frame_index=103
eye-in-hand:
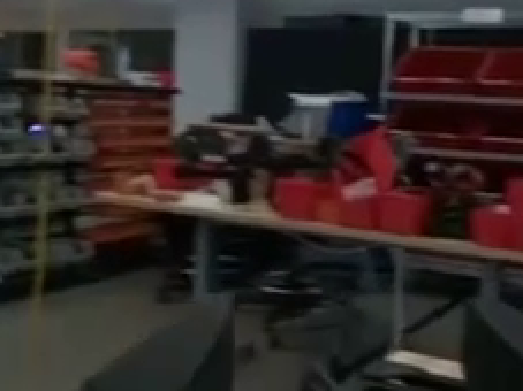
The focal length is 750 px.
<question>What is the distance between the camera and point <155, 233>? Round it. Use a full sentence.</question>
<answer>The distance between the lens and point <155, 233> is 5.1 m.</answer>
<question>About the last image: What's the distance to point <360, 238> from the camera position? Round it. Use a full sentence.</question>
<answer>From the lens, point <360, 238> is about 2.4 m away.</answer>
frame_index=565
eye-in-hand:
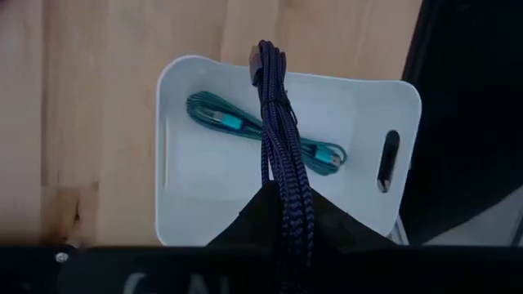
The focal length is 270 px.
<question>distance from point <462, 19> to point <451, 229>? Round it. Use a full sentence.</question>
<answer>The distance from point <462, 19> to point <451, 229> is 0.3 m.</answer>
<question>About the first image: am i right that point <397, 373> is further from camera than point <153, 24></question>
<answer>nope</answer>
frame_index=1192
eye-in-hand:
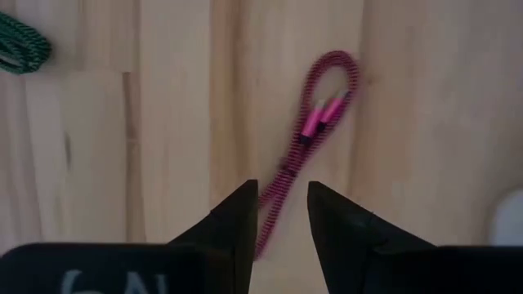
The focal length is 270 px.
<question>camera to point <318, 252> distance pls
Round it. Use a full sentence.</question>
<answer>Measured from the camera, point <318, 252> is 0.1 m away.</answer>
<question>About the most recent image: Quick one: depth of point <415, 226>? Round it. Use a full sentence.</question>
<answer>The photo places point <415, 226> at a depth of 0.2 m.</answer>
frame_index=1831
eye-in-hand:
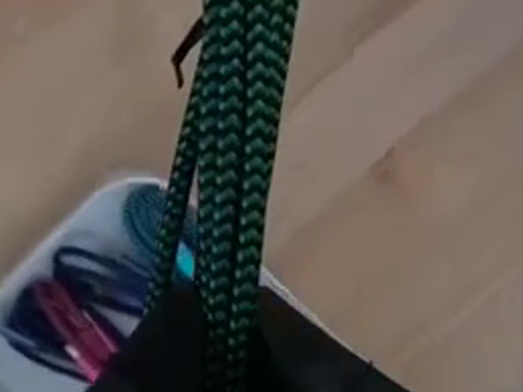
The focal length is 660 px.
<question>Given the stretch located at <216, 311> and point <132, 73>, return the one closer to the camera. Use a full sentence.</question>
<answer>Between point <132, 73> and the stretch located at <216, 311>, the nearer to the camera turns out to be the stretch located at <216, 311>.</answer>
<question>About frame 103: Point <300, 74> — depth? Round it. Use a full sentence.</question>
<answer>The z-distance from the camera to point <300, 74> is 5.2 m.</answer>
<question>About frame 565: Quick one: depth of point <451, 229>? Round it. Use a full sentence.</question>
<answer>The camera depth at point <451, 229> is 0.4 m.</answer>
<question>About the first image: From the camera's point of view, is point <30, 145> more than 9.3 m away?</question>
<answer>nope</answer>
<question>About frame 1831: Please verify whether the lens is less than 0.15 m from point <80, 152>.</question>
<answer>nope</answer>
